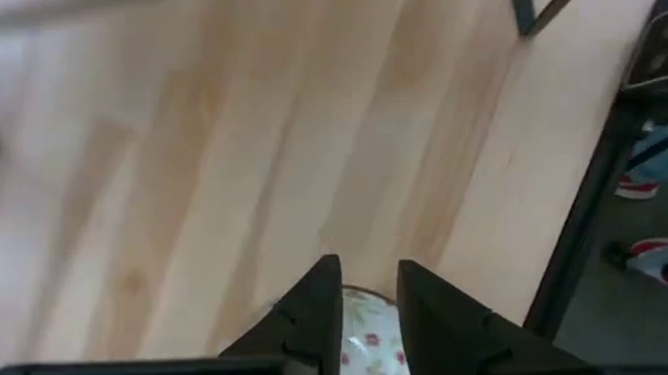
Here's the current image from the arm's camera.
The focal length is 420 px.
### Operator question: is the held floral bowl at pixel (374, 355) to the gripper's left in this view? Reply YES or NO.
NO

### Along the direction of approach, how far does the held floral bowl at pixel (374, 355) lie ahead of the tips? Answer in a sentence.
Along where the gripper points, the separation between its tips and the held floral bowl at pixel (374, 355) is 0.118 metres.

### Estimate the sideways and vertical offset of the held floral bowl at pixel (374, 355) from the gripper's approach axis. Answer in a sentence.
In the end effector's frame, pointing the fingers straight at the held floral bowl at pixel (374, 355) calls for a shift of 0.014 metres to the right and 0.124 metres down.

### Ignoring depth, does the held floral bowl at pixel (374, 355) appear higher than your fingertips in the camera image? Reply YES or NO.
NO.

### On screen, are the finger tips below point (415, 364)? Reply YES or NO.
NO.

